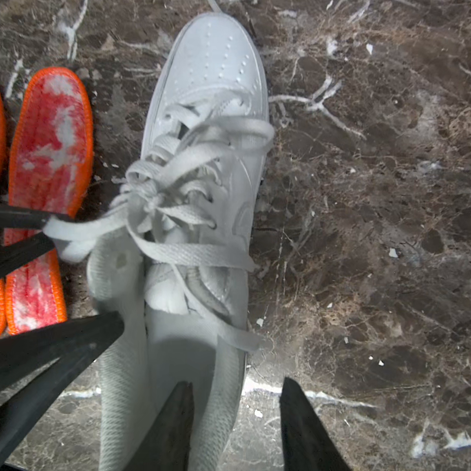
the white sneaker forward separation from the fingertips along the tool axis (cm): 7.6
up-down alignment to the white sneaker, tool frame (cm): up 6.4
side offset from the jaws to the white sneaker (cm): left 1.9
